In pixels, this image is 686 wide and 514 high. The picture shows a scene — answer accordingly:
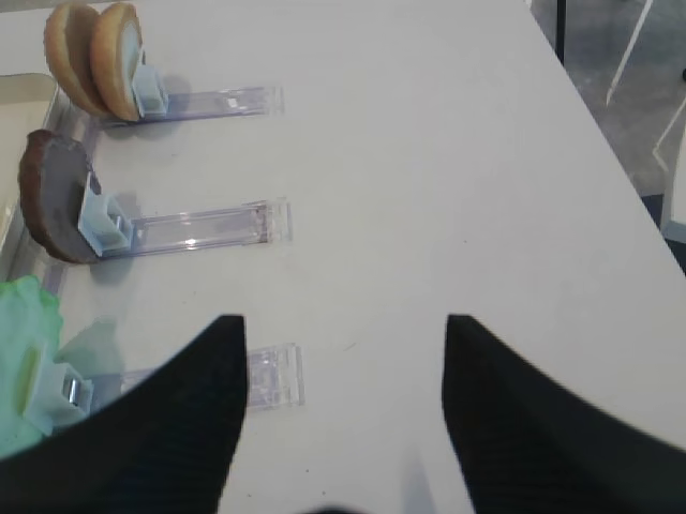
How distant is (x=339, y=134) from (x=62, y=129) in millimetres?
223

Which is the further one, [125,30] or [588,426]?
[125,30]

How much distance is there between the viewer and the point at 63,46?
1.167 feet

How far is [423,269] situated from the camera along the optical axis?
0.353m

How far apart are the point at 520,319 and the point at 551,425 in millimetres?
272

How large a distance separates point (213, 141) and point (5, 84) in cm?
17.8

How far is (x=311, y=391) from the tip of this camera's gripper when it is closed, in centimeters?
19.1

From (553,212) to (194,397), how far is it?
1.161ft

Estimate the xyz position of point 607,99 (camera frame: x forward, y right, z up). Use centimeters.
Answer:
(163.1, 80.7, 43.9)

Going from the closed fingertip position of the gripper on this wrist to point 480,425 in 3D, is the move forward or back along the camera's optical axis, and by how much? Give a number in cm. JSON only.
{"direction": "back", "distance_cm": 2.2}

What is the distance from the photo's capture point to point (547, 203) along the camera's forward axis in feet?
1.283

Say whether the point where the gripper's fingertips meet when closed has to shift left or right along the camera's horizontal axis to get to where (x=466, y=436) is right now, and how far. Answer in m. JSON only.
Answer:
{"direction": "right", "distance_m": 0.024}

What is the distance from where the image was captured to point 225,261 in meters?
0.354

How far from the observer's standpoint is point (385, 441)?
28.6cm

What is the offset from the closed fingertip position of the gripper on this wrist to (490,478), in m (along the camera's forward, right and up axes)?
(-0.027, 0.025, -0.009)

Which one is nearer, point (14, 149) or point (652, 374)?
point (652, 374)

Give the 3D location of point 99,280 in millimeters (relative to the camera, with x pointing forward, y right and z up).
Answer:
(343, -161, -26)

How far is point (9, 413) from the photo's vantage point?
0.778 ft

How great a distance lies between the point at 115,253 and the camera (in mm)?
353

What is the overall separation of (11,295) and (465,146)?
0.329m

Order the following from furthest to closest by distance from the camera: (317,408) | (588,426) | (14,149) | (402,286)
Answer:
(14,149) → (402,286) → (317,408) → (588,426)

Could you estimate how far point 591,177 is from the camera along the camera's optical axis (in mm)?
407

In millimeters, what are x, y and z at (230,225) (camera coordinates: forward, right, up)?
(373, -82, 11)

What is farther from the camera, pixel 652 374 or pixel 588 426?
pixel 652 374

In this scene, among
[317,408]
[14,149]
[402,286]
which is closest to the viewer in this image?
[317,408]

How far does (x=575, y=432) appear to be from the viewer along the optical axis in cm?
7.2

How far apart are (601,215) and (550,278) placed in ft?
0.246
